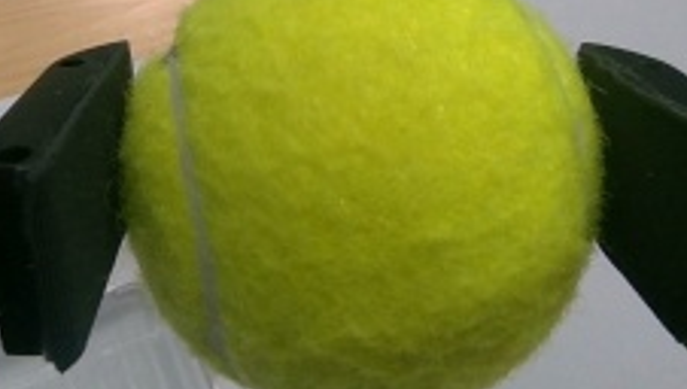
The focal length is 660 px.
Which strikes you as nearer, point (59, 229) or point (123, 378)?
point (59, 229)

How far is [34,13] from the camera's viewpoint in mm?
369

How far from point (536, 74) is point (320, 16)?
23 millimetres

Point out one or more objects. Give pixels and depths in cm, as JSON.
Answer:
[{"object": "tennis ball", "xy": [366, 180], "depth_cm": 6.1}]

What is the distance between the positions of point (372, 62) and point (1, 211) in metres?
0.043

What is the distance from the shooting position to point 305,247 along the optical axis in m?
0.063

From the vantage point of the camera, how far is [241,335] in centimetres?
6.9

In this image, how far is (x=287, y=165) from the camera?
0.202 feet

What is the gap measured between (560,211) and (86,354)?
225 mm

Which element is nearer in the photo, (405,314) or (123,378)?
(405,314)

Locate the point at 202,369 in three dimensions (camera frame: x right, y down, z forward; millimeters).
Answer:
(-54, 67, 255)

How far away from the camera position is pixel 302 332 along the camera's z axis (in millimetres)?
67

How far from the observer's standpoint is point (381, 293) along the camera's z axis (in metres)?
0.064

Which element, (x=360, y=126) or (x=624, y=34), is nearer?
(x=360, y=126)

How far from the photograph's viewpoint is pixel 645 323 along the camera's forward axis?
29.5 centimetres

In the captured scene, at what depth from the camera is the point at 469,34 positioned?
0.215 ft

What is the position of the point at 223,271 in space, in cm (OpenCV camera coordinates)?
(-1.2, 0.8, 6.7)
